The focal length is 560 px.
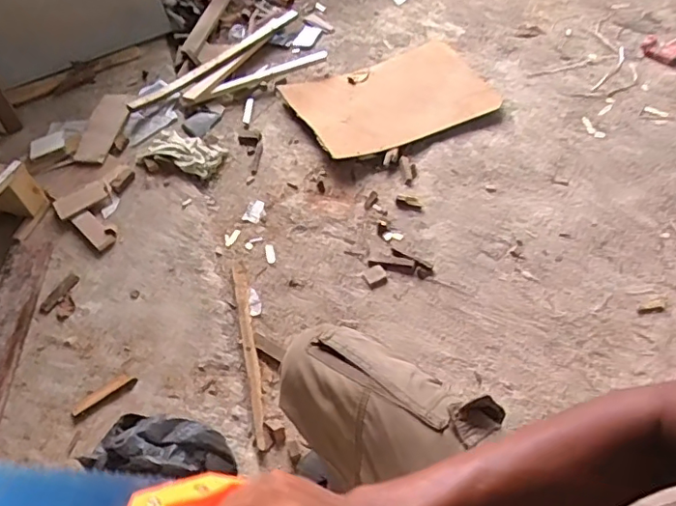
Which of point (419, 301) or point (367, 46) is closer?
point (419, 301)

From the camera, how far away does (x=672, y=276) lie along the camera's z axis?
1257 millimetres

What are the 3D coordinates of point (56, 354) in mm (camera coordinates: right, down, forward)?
(-615, 223, 1191)

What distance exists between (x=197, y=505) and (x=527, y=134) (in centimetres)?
139.6

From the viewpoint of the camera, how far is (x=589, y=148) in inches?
59.14

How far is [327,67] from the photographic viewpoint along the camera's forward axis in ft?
5.798

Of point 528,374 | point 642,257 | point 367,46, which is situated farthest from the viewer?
point 367,46

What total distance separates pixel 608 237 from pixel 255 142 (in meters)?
0.942

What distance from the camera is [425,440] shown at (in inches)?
21.27

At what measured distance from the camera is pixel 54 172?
151.3cm

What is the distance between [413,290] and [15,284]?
931 millimetres

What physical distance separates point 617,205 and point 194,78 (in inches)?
48.41

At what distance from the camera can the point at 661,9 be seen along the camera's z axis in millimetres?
1864

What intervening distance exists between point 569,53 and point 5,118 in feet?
5.623

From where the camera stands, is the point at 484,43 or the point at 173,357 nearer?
the point at 173,357

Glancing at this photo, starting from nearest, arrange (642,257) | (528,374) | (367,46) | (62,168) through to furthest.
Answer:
(528,374) < (642,257) < (62,168) < (367,46)

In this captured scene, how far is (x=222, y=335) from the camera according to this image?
1205 millimetres

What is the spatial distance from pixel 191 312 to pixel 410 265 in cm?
51.0

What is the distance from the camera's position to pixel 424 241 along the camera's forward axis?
4.412 feet

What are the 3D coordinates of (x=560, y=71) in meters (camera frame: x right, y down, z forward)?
(0.665, -0.544, 1.719)

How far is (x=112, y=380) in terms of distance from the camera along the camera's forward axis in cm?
114.4

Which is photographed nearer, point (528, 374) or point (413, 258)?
point (528, 374)

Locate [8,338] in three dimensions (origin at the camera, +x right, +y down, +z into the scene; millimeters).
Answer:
(-731, 190, 1203)
